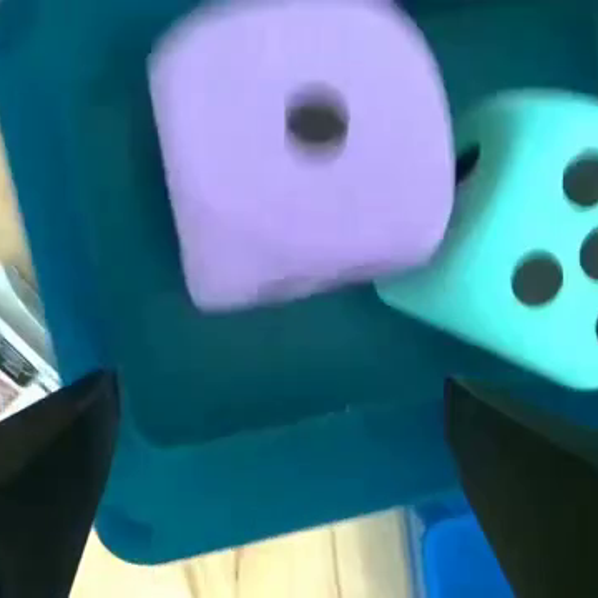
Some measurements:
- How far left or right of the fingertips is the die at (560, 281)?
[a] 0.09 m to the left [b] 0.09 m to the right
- b
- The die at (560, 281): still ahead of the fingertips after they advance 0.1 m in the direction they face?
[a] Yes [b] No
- b
